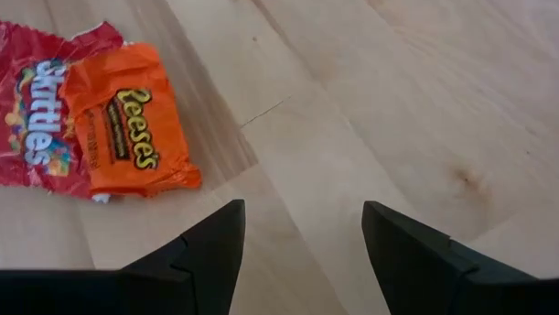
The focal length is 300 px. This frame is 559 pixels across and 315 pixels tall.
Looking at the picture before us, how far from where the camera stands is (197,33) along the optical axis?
170 mm

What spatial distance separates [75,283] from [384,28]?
164 mm

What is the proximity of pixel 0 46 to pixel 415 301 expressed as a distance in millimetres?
209

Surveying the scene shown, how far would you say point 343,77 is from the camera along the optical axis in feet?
0.488

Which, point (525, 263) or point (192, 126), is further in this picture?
point (192, 126)

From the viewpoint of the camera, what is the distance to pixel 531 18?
0.141 metres

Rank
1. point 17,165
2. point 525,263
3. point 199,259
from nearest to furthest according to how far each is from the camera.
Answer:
point 199,259 → point 525,263 → point 17,165

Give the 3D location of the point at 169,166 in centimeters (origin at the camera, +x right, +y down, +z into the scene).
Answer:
(-5.1, 0.4, 13.6)

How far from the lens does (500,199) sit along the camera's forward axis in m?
0.123

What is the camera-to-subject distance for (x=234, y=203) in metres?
0.099

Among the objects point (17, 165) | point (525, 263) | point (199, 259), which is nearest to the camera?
point (199, 259)

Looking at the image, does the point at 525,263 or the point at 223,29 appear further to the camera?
the point at 223,29

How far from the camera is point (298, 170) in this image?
0.139 metres

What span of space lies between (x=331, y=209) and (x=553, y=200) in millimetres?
90

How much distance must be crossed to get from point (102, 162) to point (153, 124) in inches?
1.11

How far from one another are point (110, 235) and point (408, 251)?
0.138m

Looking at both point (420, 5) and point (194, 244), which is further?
point (420, 5)

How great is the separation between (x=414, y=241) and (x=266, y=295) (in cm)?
7.8

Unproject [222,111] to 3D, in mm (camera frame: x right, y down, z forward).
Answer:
(-30, -24, 154)

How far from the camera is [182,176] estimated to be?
137 millimetres

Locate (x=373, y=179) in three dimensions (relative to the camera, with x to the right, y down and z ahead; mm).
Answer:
(43, 10, 133)

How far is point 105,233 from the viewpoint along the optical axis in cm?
14.6

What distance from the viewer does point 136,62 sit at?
0.140m
